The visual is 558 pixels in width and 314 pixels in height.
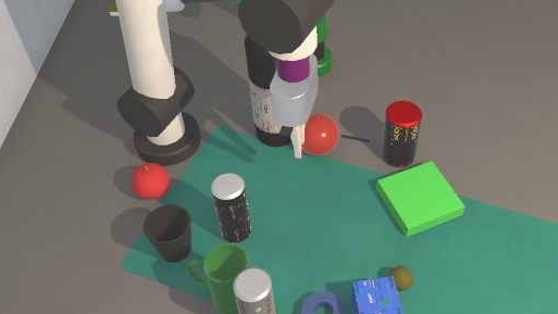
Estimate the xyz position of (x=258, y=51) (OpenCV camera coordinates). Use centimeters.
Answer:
(-3.4, -17.8, 102.5)

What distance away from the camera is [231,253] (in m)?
0.954

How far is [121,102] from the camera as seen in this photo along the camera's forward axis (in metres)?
1.099

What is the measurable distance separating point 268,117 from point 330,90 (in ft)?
0.708

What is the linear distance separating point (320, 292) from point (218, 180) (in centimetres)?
24.1

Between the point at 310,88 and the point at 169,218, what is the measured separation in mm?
342

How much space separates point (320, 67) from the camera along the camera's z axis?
4.275 ft

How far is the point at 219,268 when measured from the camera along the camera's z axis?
97.5cm

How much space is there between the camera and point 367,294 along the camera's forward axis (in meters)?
0.917

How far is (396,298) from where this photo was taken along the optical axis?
2.984 ft

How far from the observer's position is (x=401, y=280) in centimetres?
95.4

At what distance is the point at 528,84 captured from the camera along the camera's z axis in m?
1.278

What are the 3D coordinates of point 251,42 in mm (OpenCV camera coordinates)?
(-45, -193, 1028)

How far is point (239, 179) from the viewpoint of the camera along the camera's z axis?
38.60 inches

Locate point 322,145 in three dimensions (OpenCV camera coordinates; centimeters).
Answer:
(8.2, -2.2, 113.0)

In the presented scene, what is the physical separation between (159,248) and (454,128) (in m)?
0.617
